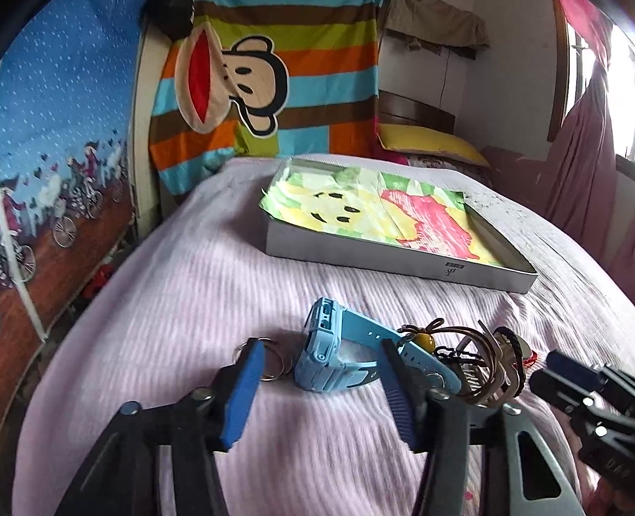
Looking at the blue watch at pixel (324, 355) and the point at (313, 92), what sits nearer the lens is the blue watch at pixel (324, 355).
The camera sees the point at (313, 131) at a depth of 1376 millimeters.
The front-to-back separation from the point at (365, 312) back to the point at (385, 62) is 1175 millimeters.
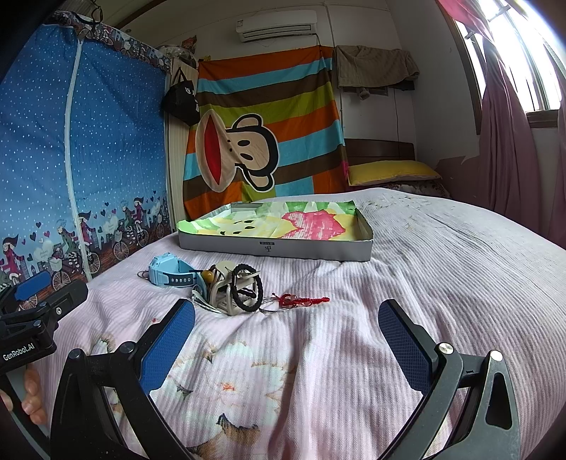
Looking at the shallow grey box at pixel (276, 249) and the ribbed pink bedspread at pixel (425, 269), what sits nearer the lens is the ribbed pink bedspread.
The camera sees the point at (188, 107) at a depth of 1174 millimeters.
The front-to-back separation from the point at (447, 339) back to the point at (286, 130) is 1502 millimeters.
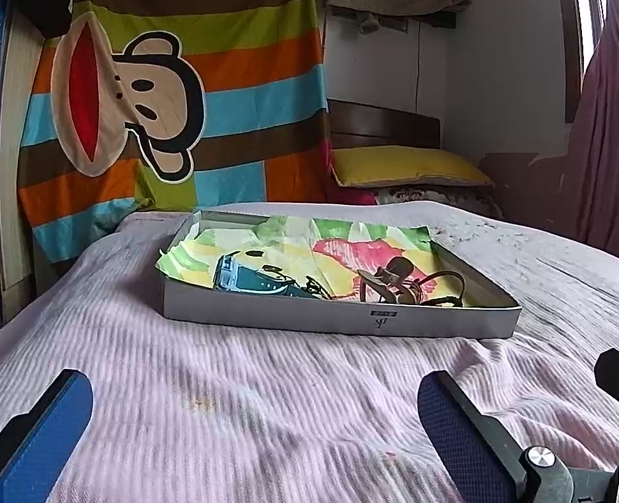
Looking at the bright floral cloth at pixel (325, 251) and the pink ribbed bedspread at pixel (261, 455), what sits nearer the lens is the pink ribbed bedspread.
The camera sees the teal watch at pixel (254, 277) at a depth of 348 millimeters.
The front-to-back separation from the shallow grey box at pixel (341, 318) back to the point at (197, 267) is 80 millimeters.
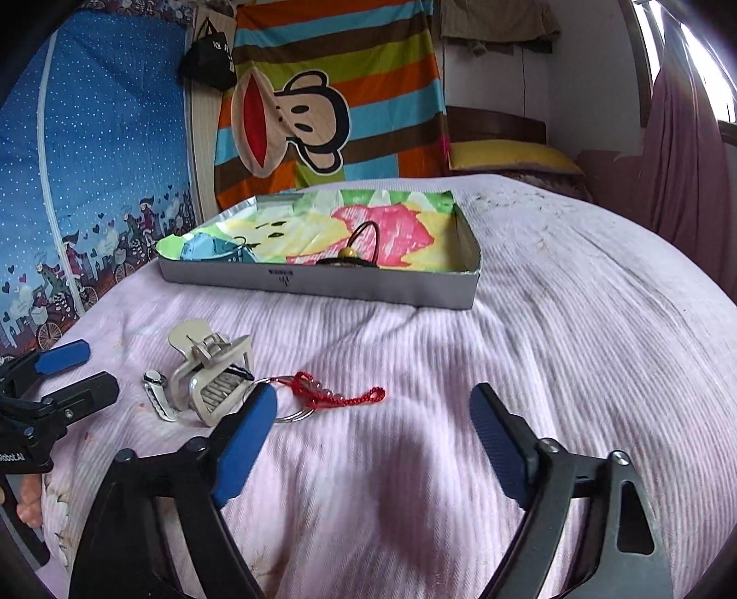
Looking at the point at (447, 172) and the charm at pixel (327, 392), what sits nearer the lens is the charm at pixel (327, 392).
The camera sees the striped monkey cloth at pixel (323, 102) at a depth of 1264 millimeters.
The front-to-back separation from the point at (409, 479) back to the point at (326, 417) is 34 millimeters.
